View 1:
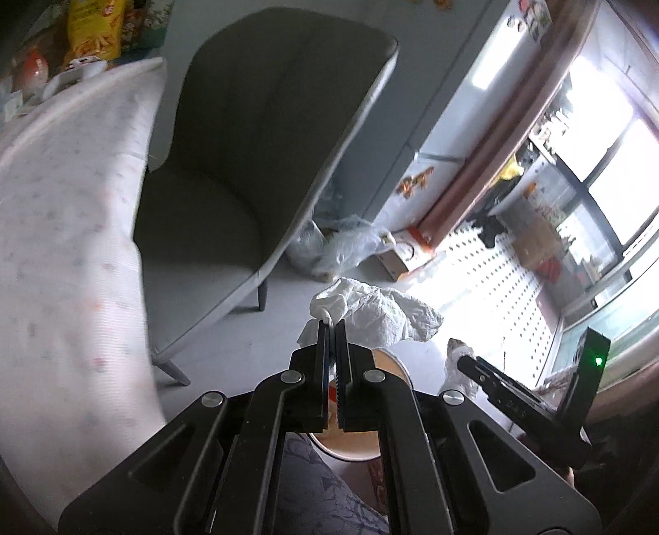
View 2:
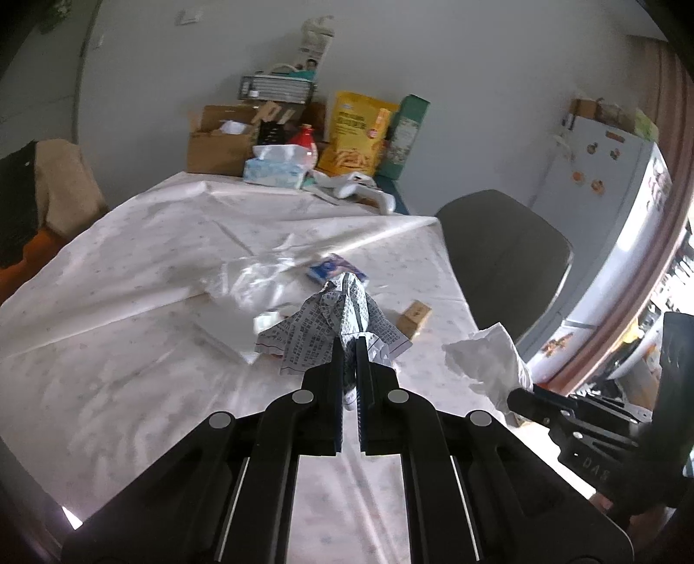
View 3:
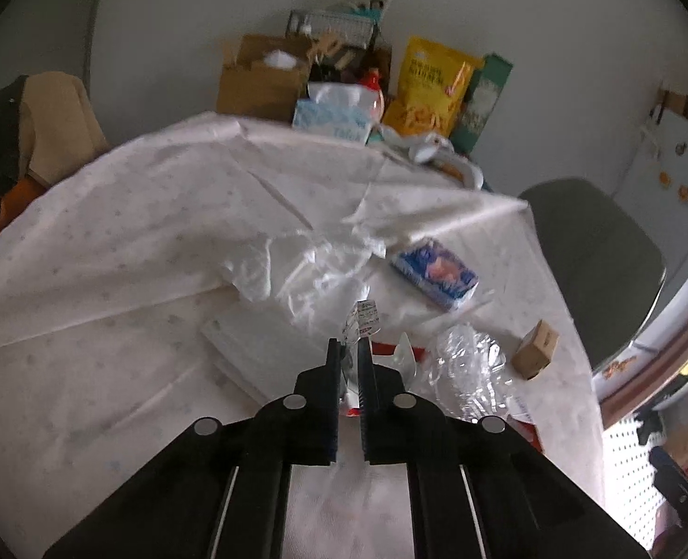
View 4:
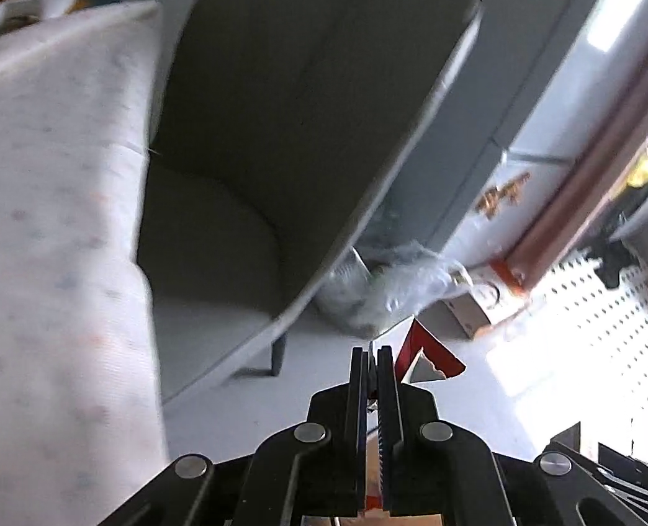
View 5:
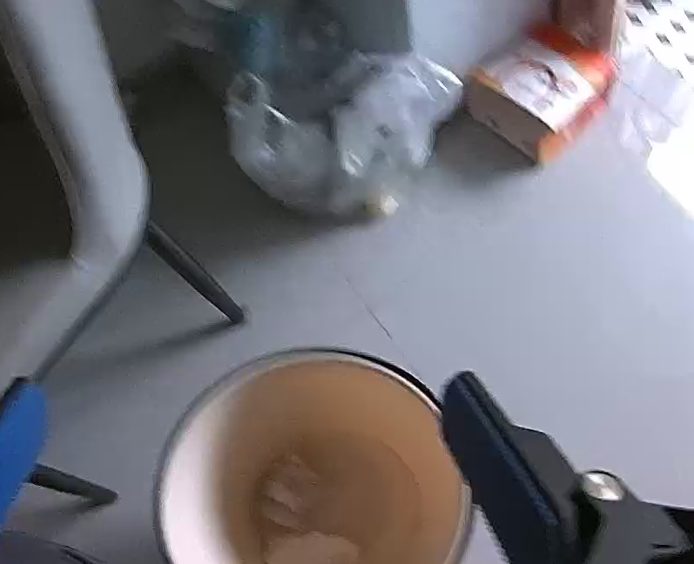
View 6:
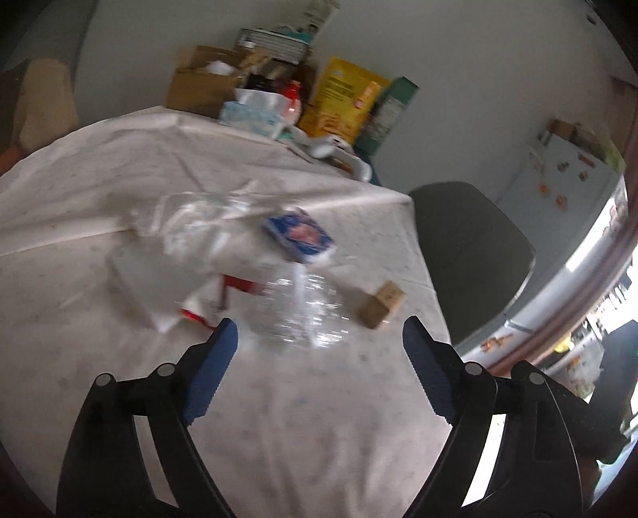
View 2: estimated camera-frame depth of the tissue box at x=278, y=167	57 centimetres
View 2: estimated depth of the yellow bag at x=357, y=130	75 centimetres
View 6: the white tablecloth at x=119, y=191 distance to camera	20 centimetres
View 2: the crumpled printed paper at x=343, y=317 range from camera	13 centimetres
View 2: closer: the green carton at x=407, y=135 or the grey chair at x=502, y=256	the grey chair
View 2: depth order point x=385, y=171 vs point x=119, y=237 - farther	point x=385, y=171
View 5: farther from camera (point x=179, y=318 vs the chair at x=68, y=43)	point x=179, y=318
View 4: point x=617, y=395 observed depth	113 centimetres
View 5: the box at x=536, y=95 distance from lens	91 centimetres
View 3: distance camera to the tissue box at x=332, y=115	44 centimetres
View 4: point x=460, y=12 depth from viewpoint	35 centimetres
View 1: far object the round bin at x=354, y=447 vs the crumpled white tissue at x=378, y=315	the round bin
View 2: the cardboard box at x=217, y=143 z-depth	54 centimetres
